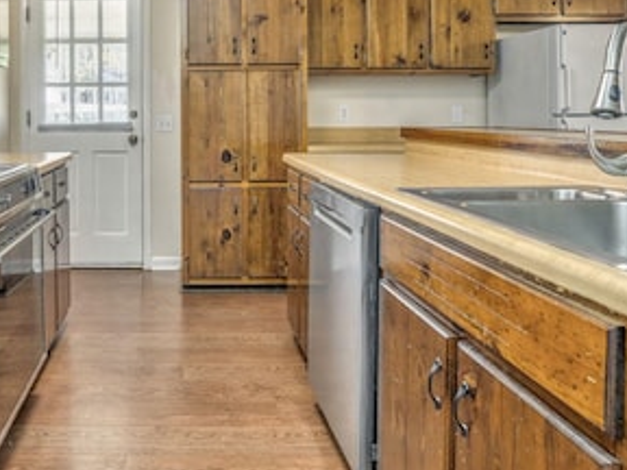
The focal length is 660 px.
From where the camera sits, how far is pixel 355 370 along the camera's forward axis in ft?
6.38

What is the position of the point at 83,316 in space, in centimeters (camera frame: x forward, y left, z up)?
(346, 124, -44)

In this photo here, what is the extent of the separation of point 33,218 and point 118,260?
7.67ft

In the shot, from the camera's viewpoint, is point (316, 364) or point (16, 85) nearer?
point (316, 364)

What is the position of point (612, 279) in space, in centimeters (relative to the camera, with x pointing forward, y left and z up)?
(91, -36, -5)

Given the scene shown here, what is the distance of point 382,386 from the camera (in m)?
1.83

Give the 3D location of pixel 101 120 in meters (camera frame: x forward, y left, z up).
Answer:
(4.38, 1.49, 0.80)

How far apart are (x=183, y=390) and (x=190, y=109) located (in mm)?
1897

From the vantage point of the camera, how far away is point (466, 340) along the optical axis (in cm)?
137

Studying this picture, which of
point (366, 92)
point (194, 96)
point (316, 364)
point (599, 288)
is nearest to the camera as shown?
point (599, 288)

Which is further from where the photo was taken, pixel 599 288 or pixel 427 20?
pixel 427 20

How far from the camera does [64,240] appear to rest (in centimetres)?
296

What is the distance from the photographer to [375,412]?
194cm

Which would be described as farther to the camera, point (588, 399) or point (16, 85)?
point (16, 85)

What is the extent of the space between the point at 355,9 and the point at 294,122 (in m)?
0.91

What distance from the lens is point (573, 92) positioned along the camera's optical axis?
4.06 metres

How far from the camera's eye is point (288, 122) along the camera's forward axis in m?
4.06

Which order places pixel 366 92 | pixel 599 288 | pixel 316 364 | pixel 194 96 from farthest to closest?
1. pixel 366 92
2. pixel 194 96
3. pixel 316 364
4. pixel 599 288

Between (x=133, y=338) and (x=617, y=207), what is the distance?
224 centimetres

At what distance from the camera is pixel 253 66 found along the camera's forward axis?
156 inches

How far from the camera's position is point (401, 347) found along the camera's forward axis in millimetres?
1665

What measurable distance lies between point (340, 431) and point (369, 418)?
0.75 ft

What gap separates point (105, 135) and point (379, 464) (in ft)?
10.6
